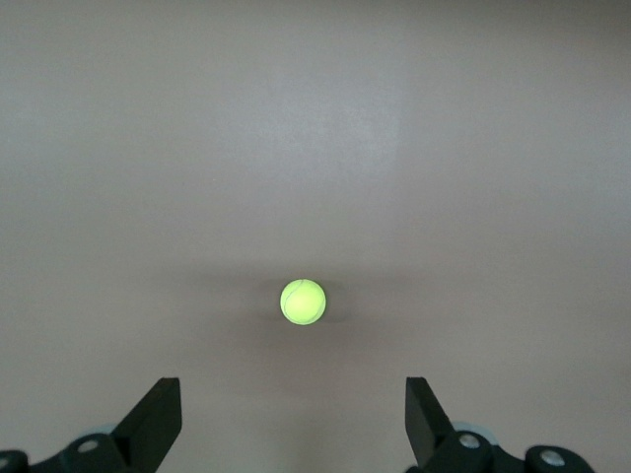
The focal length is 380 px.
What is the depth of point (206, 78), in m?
0.52
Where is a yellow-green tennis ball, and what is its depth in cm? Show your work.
Pixel: (303, 300)
Endpoints: (302, 279), (302, 324)
Apparent span = 324 - 279 = 45 px
Real span ≈ 6.4 cm
Distance = focal length * real span / apparent span = 380 * 6.4 / 45 = 54.0 cm
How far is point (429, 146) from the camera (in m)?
0.53
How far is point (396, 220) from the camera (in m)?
0.55
